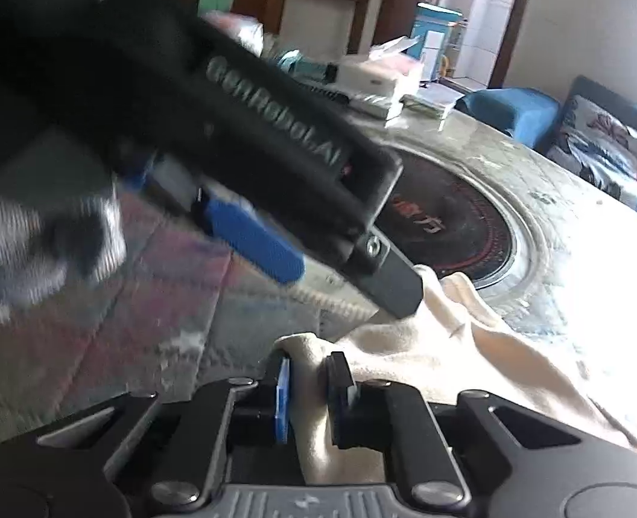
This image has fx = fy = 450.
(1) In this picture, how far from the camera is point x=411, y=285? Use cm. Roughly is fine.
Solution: 17 cm or so.
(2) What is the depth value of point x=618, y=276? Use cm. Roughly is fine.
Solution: 35 cm, roughly.
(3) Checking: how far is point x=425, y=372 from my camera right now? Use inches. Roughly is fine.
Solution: I'd say 8 in.
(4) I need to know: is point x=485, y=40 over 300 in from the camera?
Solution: No
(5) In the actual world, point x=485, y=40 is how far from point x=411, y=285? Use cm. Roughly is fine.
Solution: approx 461 cm
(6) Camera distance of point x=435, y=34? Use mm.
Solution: That's 3134 mm.
